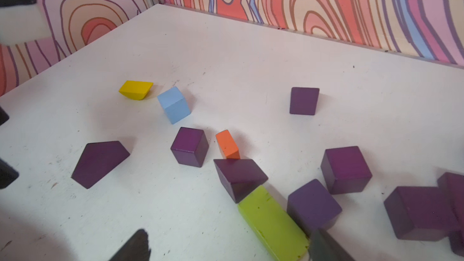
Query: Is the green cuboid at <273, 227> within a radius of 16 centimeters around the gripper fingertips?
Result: yes
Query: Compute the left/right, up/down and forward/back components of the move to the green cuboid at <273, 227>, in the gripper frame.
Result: right by 3.7 centimeters; down by 6.7 centimeters; forward by 6.0 centimeters
